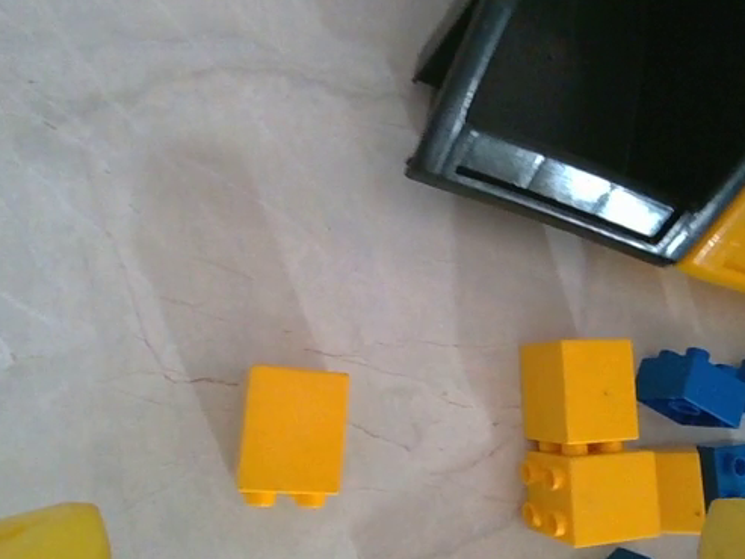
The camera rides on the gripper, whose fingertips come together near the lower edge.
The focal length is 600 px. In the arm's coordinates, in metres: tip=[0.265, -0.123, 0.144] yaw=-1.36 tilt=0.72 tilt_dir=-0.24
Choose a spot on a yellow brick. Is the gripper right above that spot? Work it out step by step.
Yellow brick: at (293, 435)
Spot straight below the gripper: (290, 477)
Error right in the image ≈ 0.001 m
Error up in the image ≈ 0.013 m
Image right, in the arm's axes = (cos(yaw), sin(yaw)) = (cos(-1.36), sin(-1.36)) = (0.209, -0.978)
Image up, in the arm's axes = (-sin(yaw), cos(yaw)) = (0.978, 0.209)
Move = error right × image right + error up × image up = 0.001 × (0.209, -0.978) + 0.013 × (0.978, 0.209) = (0.013, 0.002) m
Goal = tip + move = (0.265, -0.123) + (0.013, 0.002) = (0.278, -0.121) m
Length of the move = √(0.013² + 0.002²) = 0.013 m
Lined up (within 0.02 m)? 0.013 < 0.02, so yes
